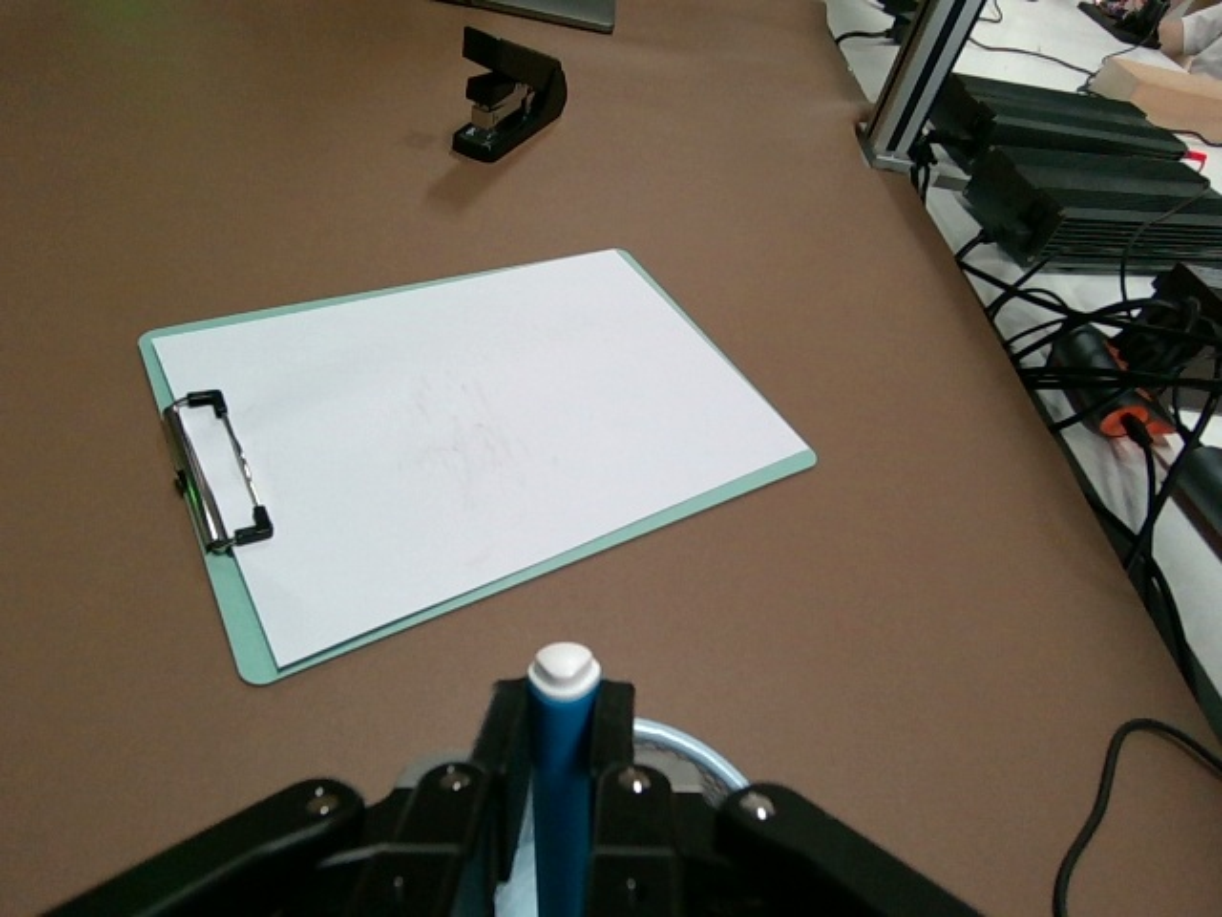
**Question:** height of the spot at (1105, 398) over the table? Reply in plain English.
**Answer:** Its height is 21mm.

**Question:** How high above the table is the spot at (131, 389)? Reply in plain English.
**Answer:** It's 0mm up.

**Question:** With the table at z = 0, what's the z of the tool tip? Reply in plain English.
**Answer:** The tips are 126mm up.

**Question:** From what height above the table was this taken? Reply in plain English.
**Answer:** It's 286mm up.

